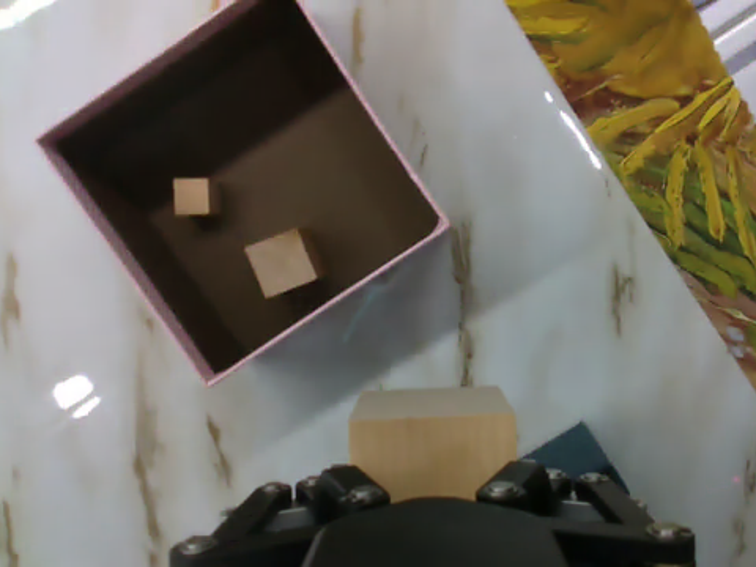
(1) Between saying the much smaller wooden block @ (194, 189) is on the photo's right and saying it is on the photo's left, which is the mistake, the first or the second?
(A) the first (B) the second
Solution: (A) the first
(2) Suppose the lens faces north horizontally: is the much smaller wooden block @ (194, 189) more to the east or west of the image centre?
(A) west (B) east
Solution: (A) west
